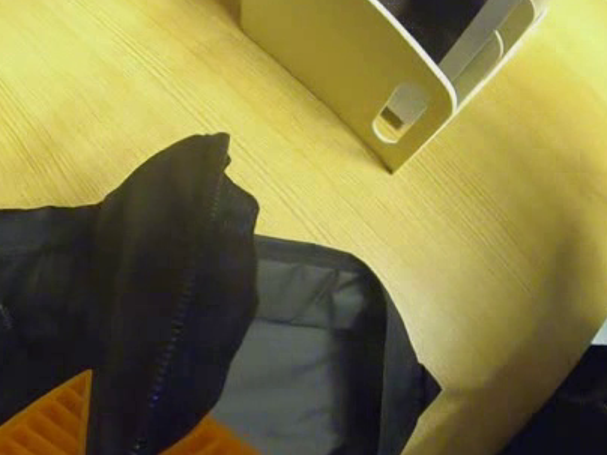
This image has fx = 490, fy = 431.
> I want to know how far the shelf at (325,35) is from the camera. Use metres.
About 0.357 m.
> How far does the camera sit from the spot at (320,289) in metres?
About 0.365 m.
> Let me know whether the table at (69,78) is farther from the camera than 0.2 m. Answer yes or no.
Yes.
